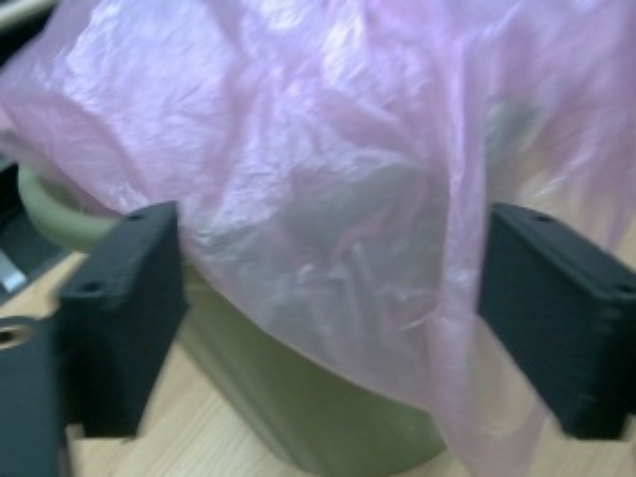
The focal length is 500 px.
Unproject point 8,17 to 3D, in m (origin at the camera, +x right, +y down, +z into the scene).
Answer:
(-0.845, -0.603, 1.302)

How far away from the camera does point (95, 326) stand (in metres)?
0.072

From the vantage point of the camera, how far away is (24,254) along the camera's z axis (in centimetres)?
170.1

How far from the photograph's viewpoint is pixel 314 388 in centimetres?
20.5

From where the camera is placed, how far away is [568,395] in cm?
7.7

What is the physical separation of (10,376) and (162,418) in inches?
11.34

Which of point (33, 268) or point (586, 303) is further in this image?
point (33, 268)

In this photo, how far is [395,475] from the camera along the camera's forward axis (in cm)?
26.6

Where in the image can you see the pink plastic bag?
(346, 162)

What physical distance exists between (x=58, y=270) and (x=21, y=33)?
64.37 inches

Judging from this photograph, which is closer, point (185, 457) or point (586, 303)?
point (586, 303)

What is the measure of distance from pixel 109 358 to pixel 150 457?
26.7 cm

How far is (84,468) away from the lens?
1.003 feet

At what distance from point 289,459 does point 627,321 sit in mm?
239

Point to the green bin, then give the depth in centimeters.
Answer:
(312, 404), 21.4 centimeters

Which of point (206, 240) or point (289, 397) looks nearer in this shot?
point (206, 240)

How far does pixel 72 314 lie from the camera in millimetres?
72

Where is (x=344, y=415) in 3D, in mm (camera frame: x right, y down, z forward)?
(11, 78, 221)

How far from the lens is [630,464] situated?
9.75 inches
